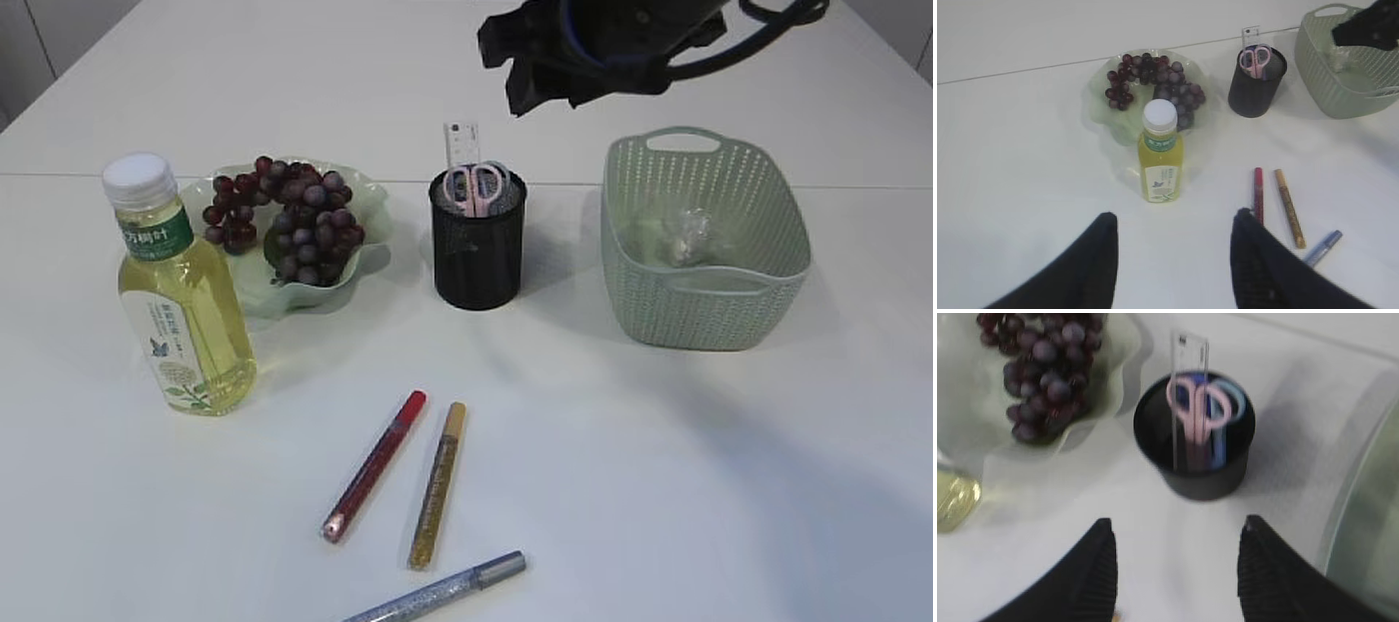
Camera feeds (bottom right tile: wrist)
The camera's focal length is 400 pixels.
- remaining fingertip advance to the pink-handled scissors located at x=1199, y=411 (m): 0.169
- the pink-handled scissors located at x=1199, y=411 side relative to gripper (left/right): right
